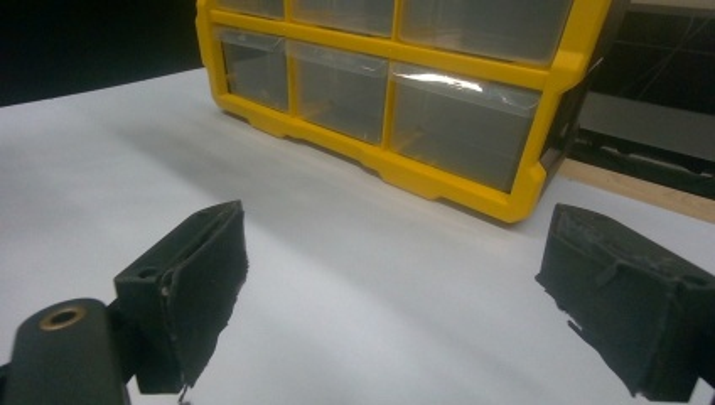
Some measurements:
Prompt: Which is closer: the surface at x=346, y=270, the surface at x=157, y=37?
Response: Closer: the surface at x=346, y=270

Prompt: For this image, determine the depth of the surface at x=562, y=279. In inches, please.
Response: About 3.1 inches from the camera.

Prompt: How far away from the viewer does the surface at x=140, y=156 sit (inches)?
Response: 14.7 inches or so.

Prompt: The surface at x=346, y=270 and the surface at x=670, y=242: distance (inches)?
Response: roughly 10.0 inches

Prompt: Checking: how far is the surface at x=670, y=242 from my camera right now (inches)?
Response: The camera is 11.1 inches from the surface at x=670, y=242.

